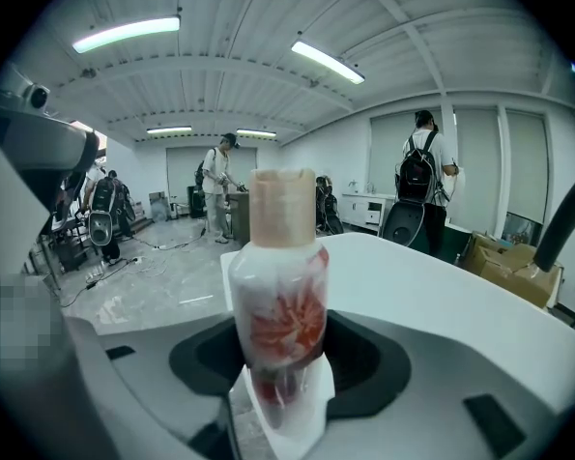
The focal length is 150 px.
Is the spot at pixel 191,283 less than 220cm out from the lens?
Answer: Yes.
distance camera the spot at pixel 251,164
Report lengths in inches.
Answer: 208.8in or so.
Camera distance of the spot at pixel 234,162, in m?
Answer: 5.052m.
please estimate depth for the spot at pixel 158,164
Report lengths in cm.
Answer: Roughly 396.8cm.
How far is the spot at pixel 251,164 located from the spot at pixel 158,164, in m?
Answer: Close to 3.414m.
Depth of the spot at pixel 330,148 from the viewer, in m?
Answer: Its depth is about 3.886m.
